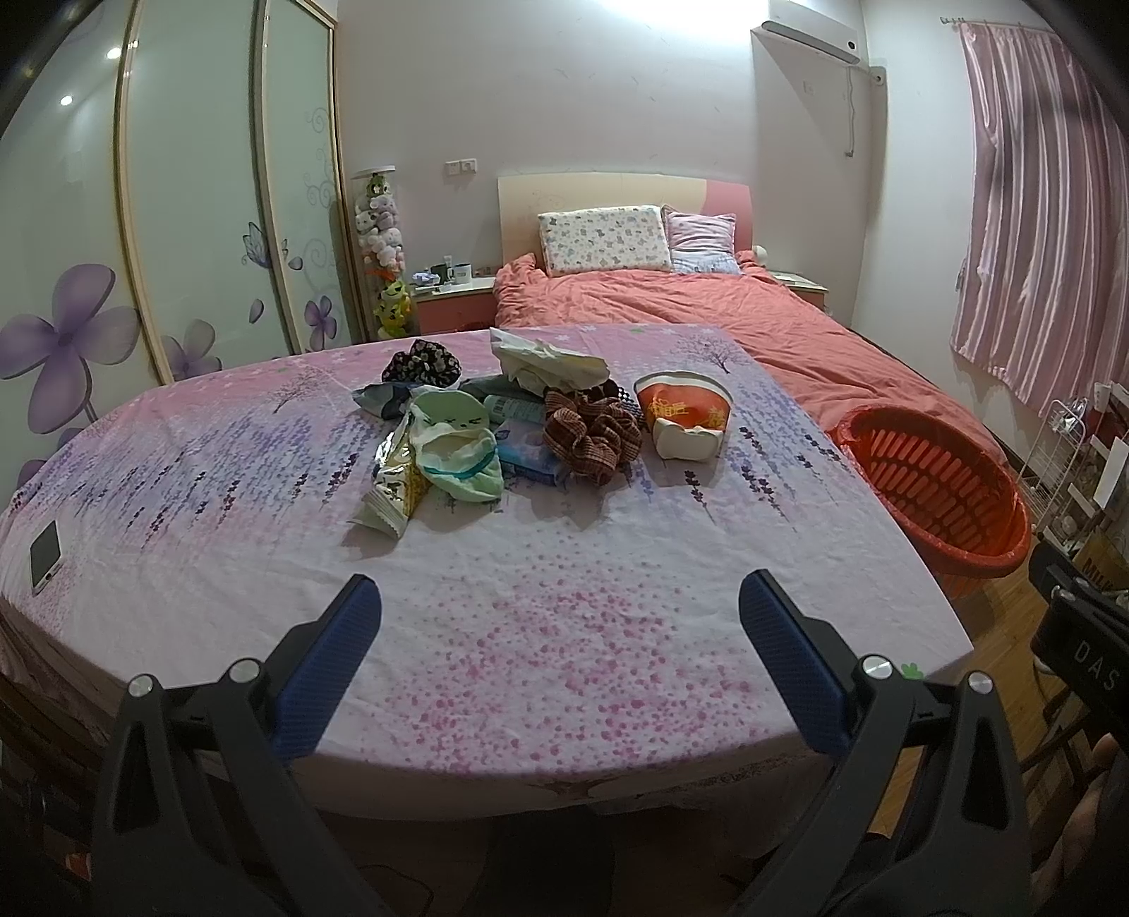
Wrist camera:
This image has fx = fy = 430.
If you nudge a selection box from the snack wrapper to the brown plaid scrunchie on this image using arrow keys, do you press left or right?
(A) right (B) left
(A) right
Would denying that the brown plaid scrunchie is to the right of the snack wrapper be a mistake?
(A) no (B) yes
(B) yes
